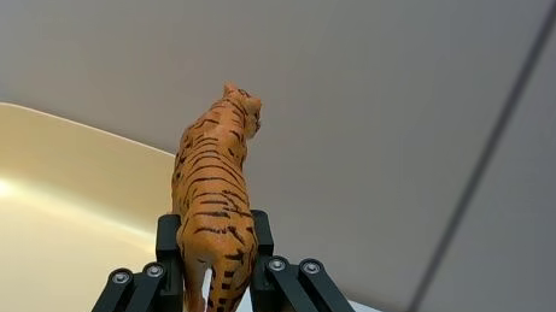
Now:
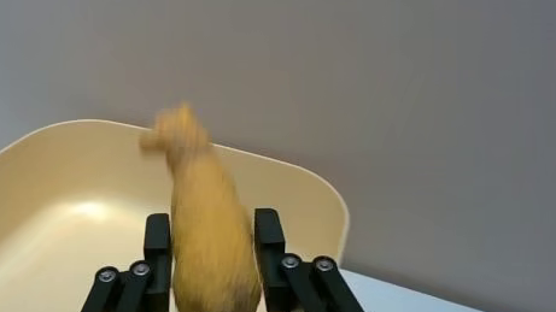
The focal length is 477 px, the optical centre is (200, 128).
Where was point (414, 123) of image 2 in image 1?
[271, 125]
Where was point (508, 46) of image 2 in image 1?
[336, 71]
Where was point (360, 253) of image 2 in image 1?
hidden
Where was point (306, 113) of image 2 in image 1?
[193, 111]
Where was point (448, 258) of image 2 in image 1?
[290, 240]
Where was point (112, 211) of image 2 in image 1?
[14, 187]
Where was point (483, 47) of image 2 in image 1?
[320, 70]
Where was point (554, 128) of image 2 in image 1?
[363, 135]
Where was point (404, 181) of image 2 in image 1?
[262, 173]
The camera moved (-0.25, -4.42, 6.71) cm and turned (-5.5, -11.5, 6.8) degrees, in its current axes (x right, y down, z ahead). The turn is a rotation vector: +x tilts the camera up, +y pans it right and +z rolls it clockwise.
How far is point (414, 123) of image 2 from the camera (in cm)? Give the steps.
Match in image 1: (271, 125)
Lens distortion: small
Without the rotation = (271, 125) rotated by (5.5, 11.5, -6.8) degrees = (370, 63)
Shift in y = 63 - 123 = -60 px
Pixels from centre = 63 - 128 = -65 px
Depth = (focal length * move down - pixels from centre * move ahead) / shift = (477 * (-4.42) - (-65) * 6.71) / (-60) = (-2108.34 - (-436.15)) / (-60) = -1672.19 / (-60) = 27.9 cm
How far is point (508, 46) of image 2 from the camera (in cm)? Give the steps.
Match in image 1: (336, 71)
Lens distortion: small
Without the rotation = (336, 71) rotated by (5.5, 11.5, -6.8) degrees = (439, -6)
Shift in x = 439 - 508 = -69 px
Pixels from centre = 439 - 200 = 239 px
Depth = (focal length * move right - pixels from centre * move ahead) / shift = (477 * (-0.25) - 239 * 6.71) / (-69) = (-119.25 - 1603.69) / (-69) = -1722.94 / (-69) = 25.0 cm
